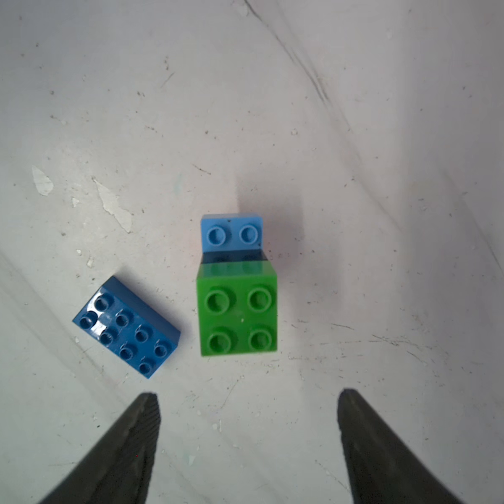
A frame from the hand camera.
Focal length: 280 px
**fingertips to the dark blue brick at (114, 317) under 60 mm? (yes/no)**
No

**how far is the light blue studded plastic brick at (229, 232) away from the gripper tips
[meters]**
About 0.076 m

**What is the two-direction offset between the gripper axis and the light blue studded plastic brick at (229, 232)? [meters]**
Left 0.009 m / up 0.030 m

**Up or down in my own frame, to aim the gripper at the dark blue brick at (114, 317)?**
Down

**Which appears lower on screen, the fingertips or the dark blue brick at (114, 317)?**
The fingertips

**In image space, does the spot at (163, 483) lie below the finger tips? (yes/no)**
Yes

